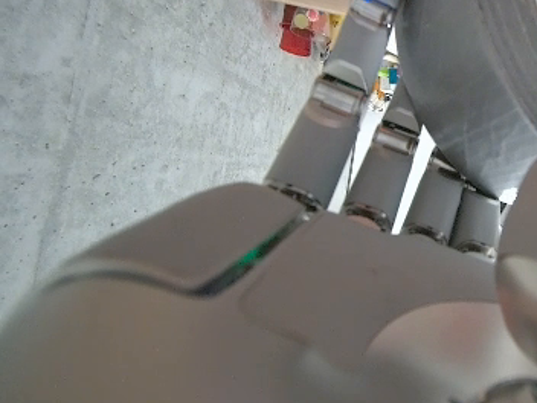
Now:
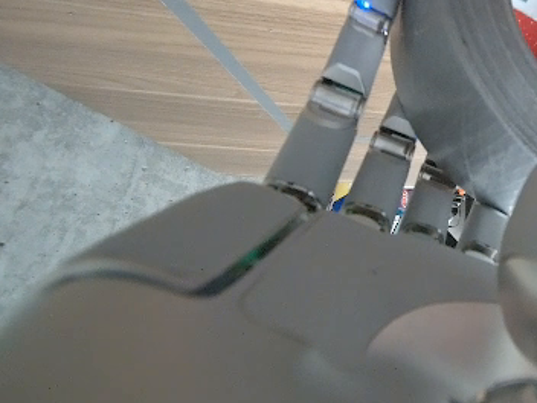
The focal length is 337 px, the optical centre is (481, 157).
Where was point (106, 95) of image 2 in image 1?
out of view
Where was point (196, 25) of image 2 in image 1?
out of view
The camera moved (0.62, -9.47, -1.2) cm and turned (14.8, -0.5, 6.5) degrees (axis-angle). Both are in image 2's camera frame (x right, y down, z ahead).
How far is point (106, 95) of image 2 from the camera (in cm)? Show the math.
In image 1: out of view, so can't triangulate
Depth ≈ 38.3 cm
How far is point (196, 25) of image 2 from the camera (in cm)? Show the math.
In image 1: out of view, so can't triangulate
Depth ≈ 27.5 cm
